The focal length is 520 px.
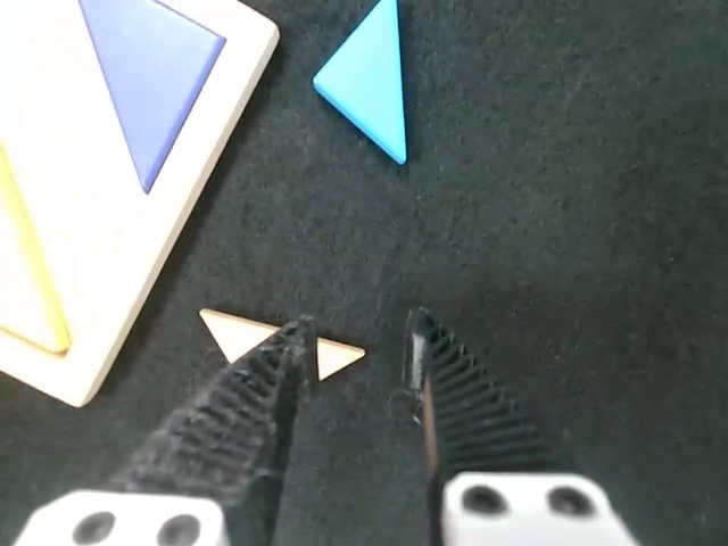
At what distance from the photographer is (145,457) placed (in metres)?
0.086

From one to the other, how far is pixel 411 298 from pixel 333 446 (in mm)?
51

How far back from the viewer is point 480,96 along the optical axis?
6.02 inches

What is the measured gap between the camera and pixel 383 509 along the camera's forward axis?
16.0 cm

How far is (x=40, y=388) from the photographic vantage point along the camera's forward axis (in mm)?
148

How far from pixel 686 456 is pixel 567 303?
0.064 m

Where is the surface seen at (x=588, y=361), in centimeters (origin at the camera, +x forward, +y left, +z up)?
(16.0, -7.2, -3.0)

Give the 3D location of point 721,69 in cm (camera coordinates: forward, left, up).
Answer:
(15.6, -11.1, 5.9)

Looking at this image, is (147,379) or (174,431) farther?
(147,379)

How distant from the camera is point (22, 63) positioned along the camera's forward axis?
0.142 meters

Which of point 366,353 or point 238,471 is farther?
point 366,353

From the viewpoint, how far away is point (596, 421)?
16.2 centimetres

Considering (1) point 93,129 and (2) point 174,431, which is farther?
(1) point 93,129

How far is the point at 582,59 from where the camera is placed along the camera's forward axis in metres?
0.154

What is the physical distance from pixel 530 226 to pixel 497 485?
0.309ft

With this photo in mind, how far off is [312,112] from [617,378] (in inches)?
4.87

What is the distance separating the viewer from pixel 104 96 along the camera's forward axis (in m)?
0.143

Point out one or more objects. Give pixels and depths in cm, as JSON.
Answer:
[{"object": "small pale wooden triangle", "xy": [245, 337], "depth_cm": 15.1}, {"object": "light blue triangle", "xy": [370, 80], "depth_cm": 14.3}]
